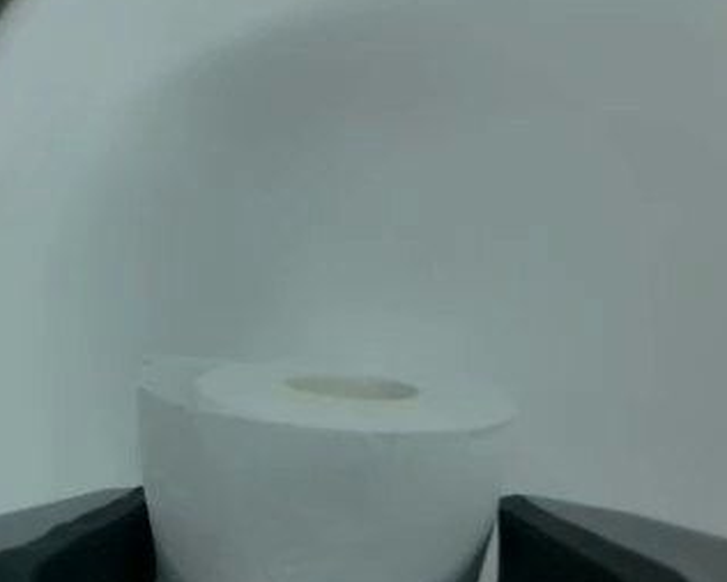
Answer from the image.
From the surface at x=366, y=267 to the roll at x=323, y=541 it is 11cm.
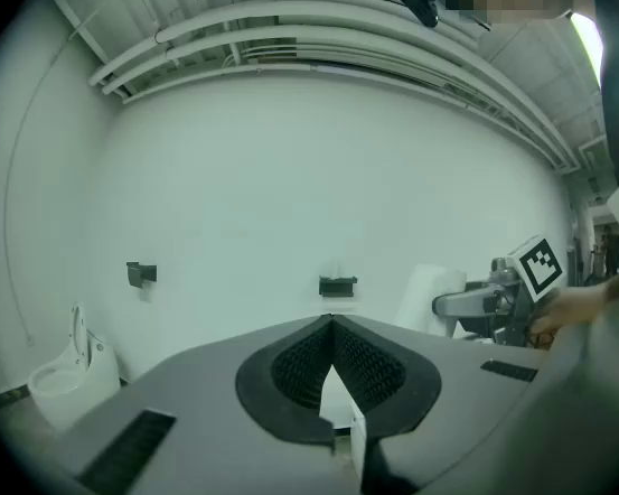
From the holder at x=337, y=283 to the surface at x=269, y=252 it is 39cm.
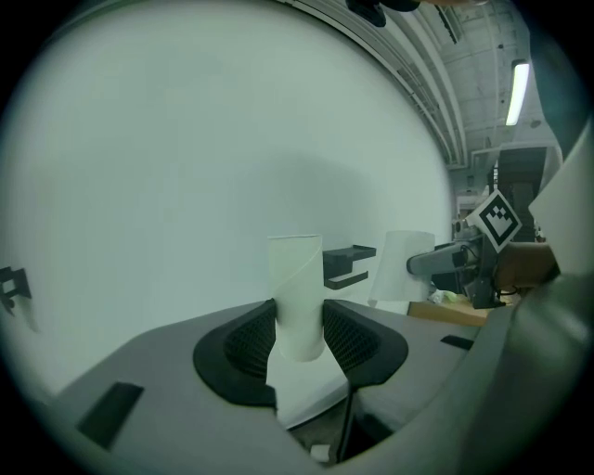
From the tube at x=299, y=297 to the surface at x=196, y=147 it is 34cm.
